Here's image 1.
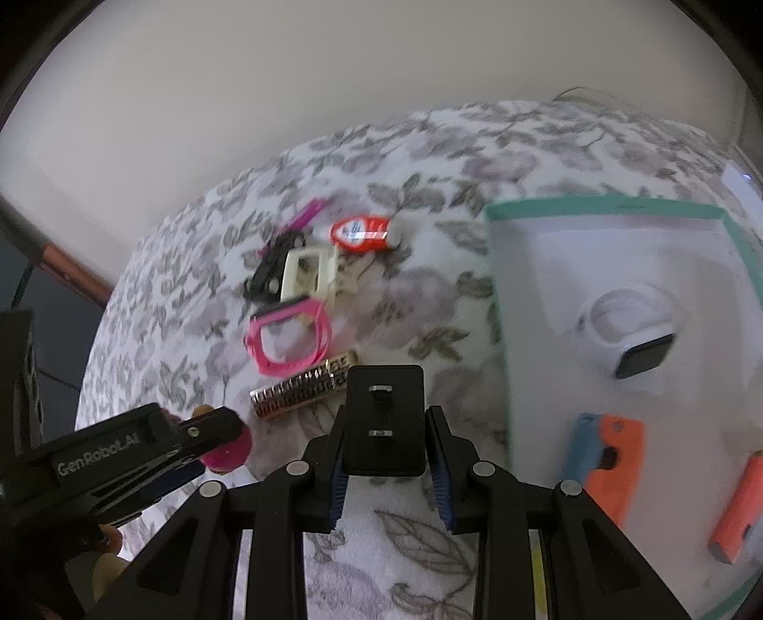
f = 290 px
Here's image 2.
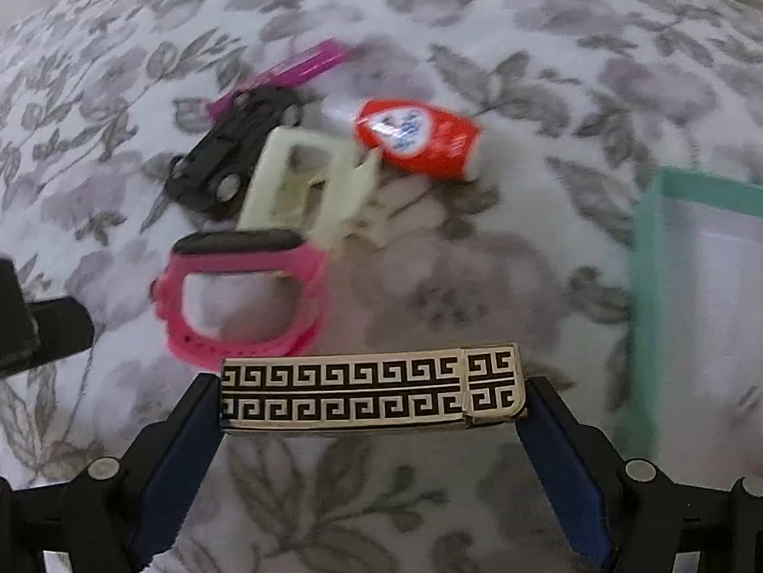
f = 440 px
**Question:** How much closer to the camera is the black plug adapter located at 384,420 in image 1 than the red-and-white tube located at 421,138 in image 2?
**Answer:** 7.5 centimetres

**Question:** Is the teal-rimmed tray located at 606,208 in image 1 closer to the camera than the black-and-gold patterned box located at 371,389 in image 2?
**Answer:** nope

